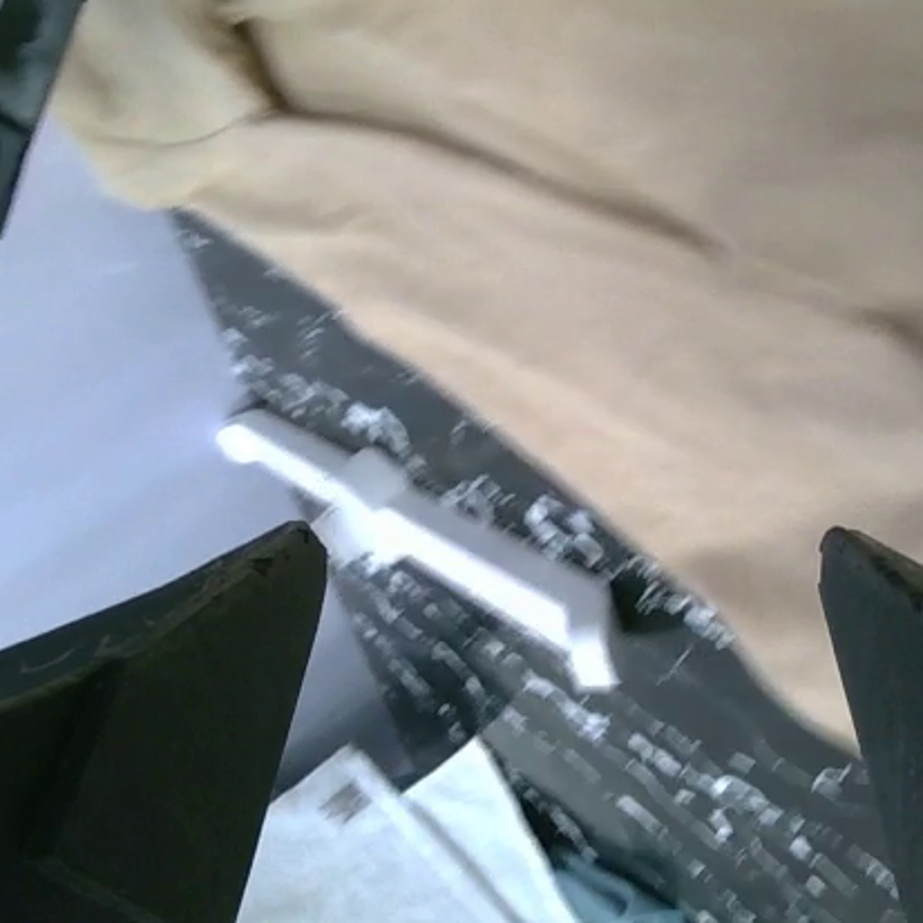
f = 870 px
Ignoring sideways offset, the towel at (805, 217) is ahead of the fingertips along the gripper's axis by 6.3 centimetres.
In this image, the towel at (805, 217) sits on the gripper's right.
